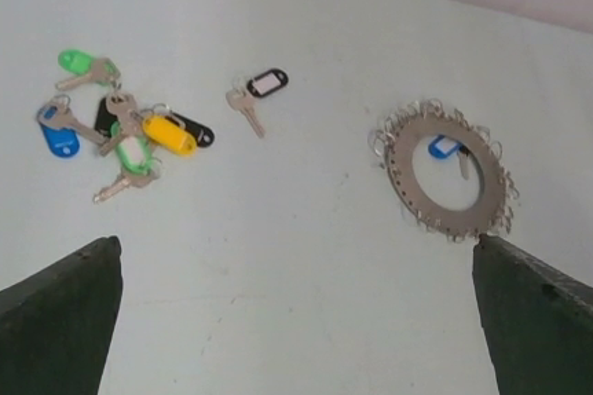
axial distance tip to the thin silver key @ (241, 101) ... 12.9in.
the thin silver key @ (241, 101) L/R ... Left.
